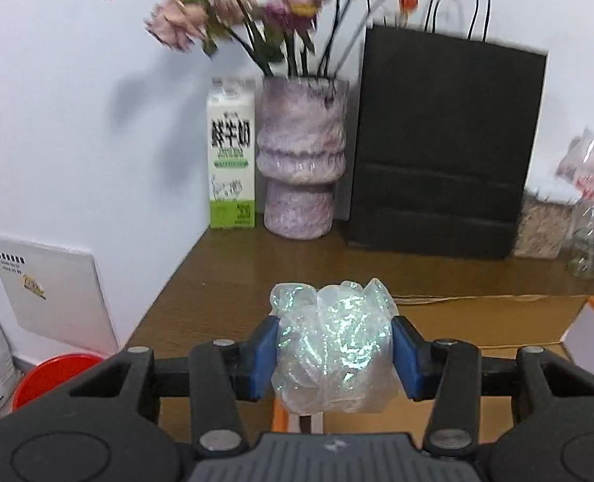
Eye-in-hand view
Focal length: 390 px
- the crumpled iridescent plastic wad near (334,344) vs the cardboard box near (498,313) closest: The crumpled iridescent plastic wad.
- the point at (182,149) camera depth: 27.3 inches.
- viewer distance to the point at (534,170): 23.9 inches.
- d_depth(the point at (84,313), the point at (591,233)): 15.2 inches.
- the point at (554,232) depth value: 21.6 inches.
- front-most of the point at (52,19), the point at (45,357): The point at (52,19).
